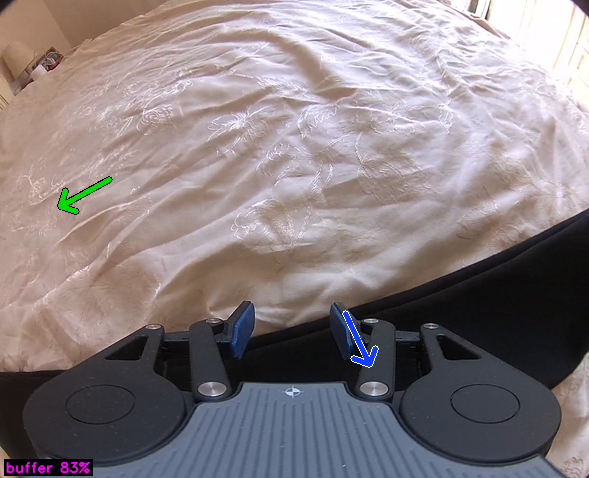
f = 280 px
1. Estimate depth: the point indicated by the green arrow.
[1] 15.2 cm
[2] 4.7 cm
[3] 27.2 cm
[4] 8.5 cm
3
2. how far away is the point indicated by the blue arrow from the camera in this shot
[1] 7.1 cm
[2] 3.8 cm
1
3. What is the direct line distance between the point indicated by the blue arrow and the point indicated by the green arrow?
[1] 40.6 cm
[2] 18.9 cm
1
